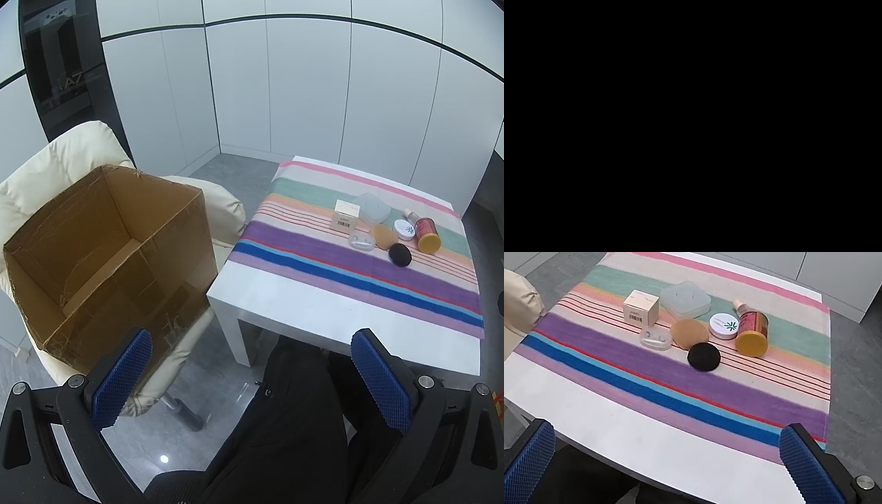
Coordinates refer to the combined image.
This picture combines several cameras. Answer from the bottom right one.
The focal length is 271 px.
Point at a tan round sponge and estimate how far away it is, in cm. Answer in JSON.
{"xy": [689, 333], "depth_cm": 47.1}
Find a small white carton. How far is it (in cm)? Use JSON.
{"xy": [641, 308], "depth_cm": 45.8}
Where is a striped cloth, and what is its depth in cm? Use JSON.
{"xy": [708, 385], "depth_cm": 42.0}
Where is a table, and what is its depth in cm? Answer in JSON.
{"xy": [646, 455], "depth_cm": 34.4}
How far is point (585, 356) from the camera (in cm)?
45.0
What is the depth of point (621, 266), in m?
0.63
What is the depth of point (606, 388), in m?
0.41
